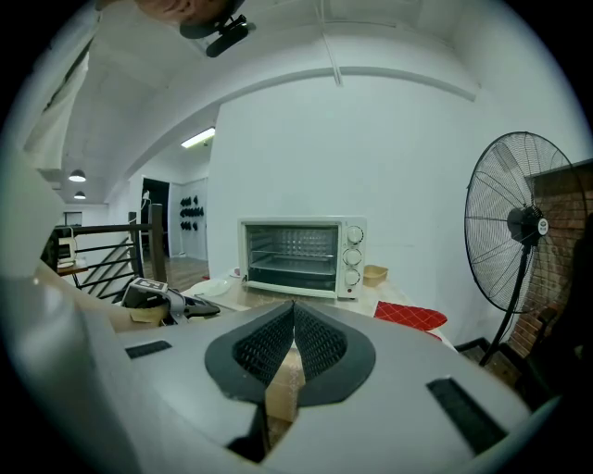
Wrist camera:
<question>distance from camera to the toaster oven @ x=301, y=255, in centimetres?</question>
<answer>65.4 centimetres</answer>
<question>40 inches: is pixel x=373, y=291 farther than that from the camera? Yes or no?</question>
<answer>no</answer>
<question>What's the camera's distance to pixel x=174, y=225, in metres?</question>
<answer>3.429 metres</answer>
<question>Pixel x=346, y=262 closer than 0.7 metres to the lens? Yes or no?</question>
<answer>yes</answer>
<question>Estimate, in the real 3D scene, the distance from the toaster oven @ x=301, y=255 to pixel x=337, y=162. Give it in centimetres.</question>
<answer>53.8 centimetres</answer>
